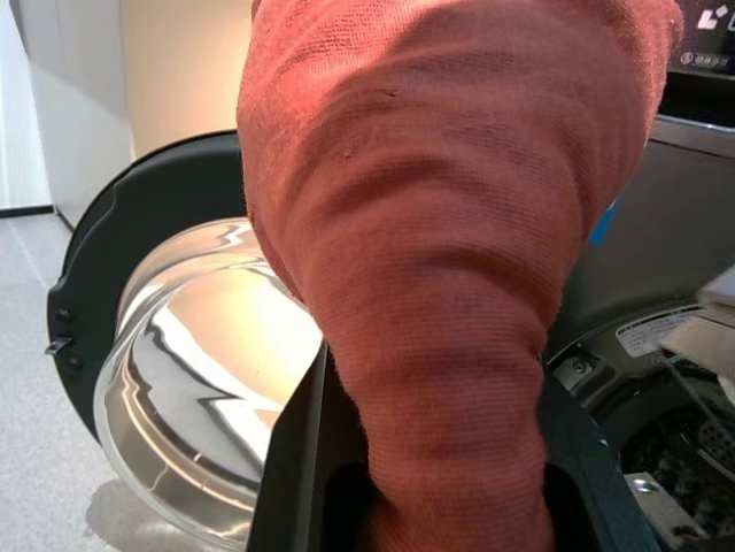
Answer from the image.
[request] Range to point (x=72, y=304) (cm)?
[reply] About 36.0 cm.
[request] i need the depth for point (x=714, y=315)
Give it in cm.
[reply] Roughly 28.0 cm.
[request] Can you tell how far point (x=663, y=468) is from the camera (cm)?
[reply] 33.7 cm or so.
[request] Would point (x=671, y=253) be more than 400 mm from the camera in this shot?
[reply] No
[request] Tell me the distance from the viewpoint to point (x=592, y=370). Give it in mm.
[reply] That's 351 mm.
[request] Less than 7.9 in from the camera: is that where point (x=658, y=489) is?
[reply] No
